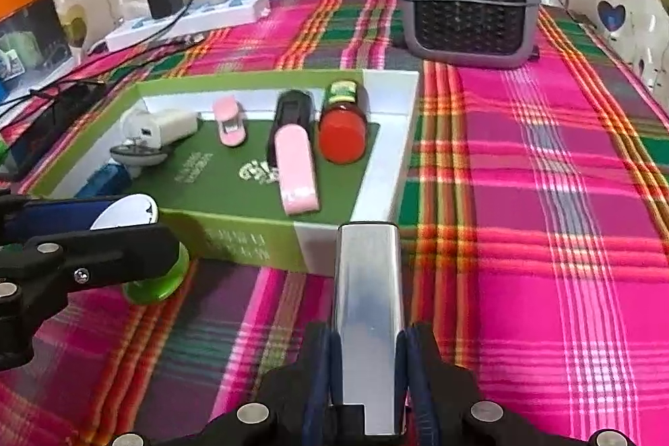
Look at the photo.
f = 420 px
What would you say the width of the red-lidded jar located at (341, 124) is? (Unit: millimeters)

28 mm

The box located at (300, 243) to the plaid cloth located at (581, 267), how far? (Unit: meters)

0.138 m

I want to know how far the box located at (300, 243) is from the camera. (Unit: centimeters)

18.1 cm

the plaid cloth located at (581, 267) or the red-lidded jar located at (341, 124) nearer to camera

The plaid cloth

